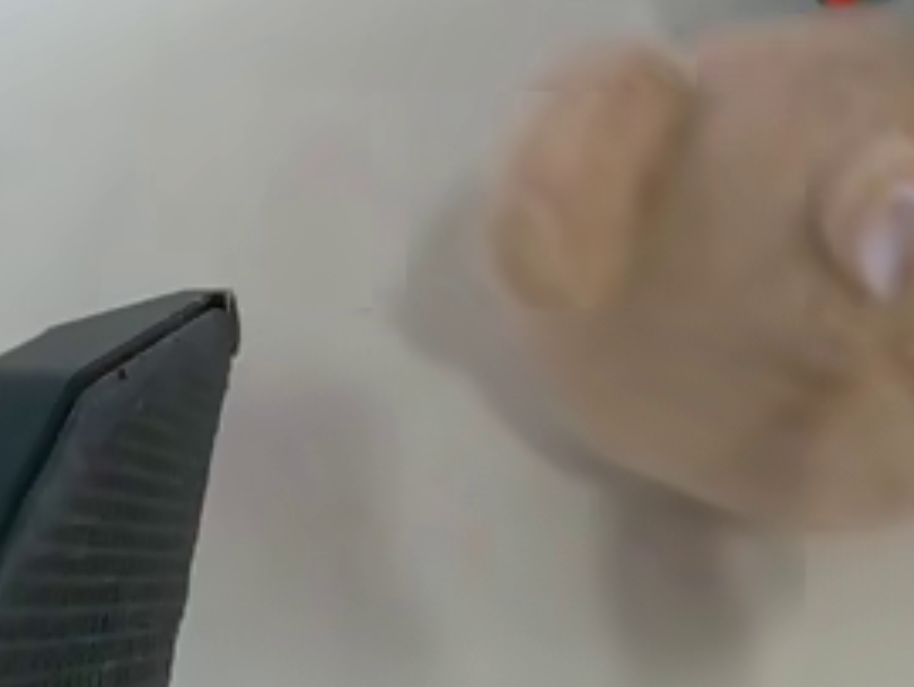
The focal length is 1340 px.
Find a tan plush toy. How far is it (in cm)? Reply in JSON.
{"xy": [766, 238], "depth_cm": 14.2}
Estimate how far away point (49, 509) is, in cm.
6.8
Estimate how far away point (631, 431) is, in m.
0.15
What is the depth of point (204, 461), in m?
0.10
